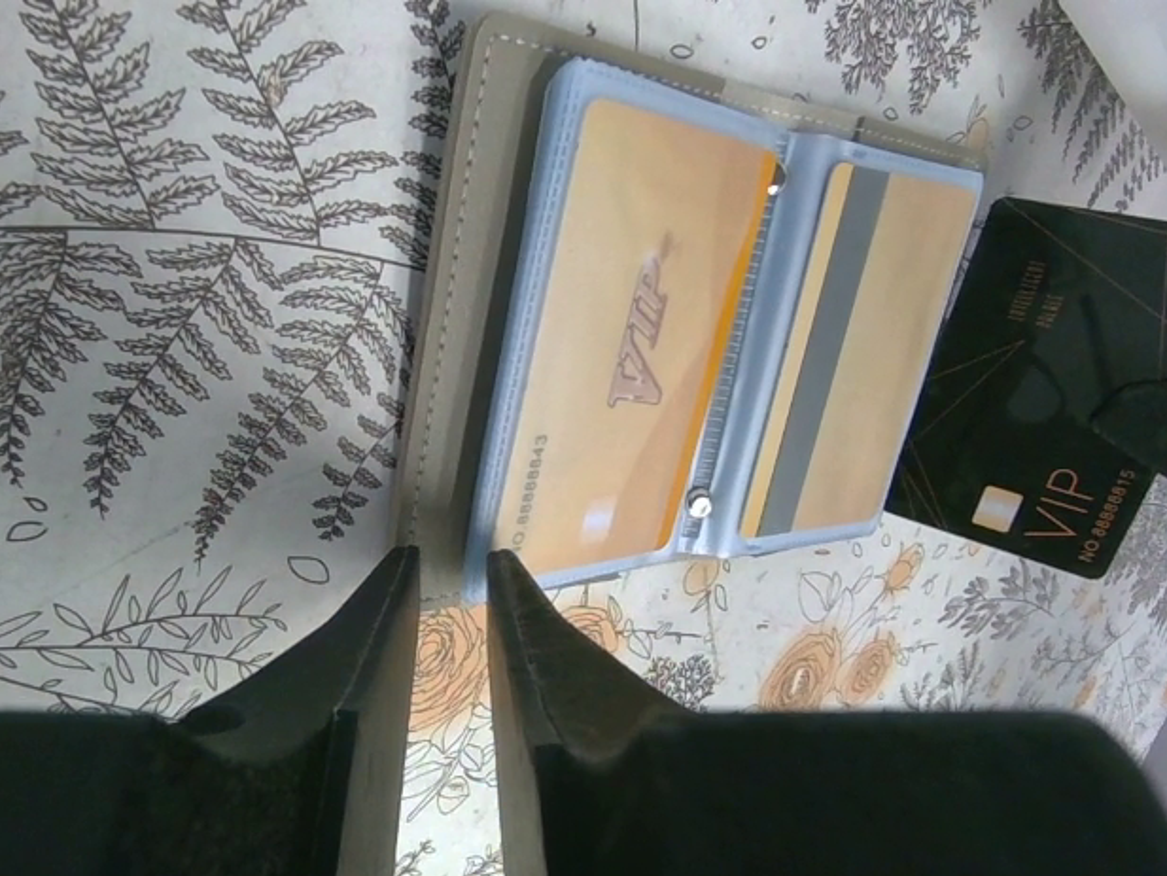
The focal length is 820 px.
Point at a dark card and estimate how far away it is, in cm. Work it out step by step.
Pixel: (1105, 294)
Edge pixels: (1013, 551), (1131, 217)
Size in the image = sqrt((1131 - 1013)^2 + (551 - 217)^2) = 354 px
Physical size ≈ 8.4 cm
Distance from the camera = focal length * physical size / size in the image = 820 * 8.4 / 354 = 19.5 cm
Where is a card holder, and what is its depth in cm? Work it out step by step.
Pixel: (736, 263)
Edge pixels: (687, 553), (766, 121)
Size in the image = sqrt((766 - 687)^2 + (553 - 121)^2) = 439 px
Physical size ≈ 9.1 cm
Distance from the camera = focal length * physical size / size in the image = 820 * 9.1 / 439 = 17.0 cm
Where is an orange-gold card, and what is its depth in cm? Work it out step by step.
Pixel: (670, 180)
Edge pixels: (566, 568), (685, 124)
Size in the image = sqrt((685 - 566)^2 + (568 - 124)^2) = 460 px
Physical size ≈ 8.3 cm
Distance from the camera = focal length * physical size / size in the image = 820 * 8.3 / 460 = 14.8 cm
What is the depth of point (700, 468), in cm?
17.6
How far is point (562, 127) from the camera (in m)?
0.122
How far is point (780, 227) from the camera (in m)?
0.161
